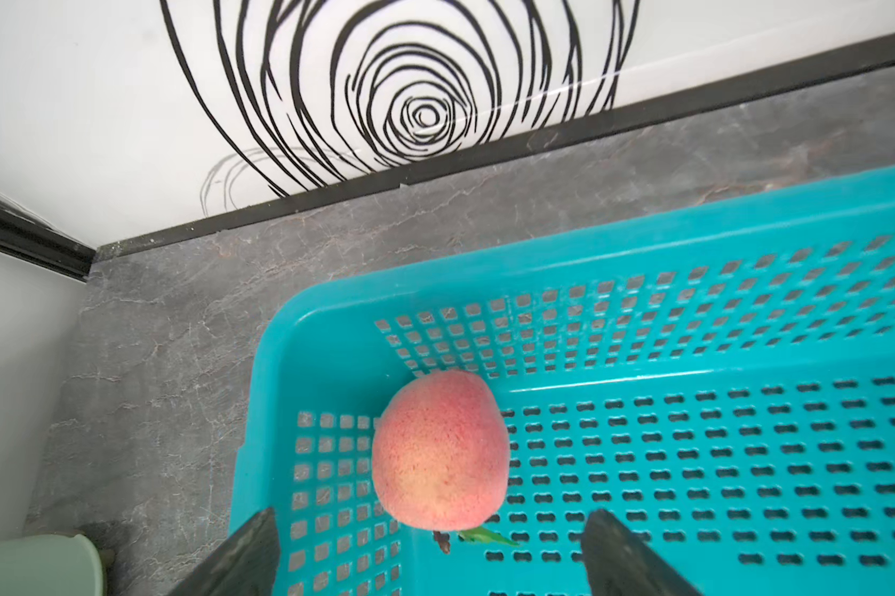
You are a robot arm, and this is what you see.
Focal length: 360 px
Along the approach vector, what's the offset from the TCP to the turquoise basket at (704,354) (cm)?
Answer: The turquoise basket at (704,354) is 10 cm ahead.
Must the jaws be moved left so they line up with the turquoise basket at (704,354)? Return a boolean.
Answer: false
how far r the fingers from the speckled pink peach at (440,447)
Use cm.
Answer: I estimate 6 cm.
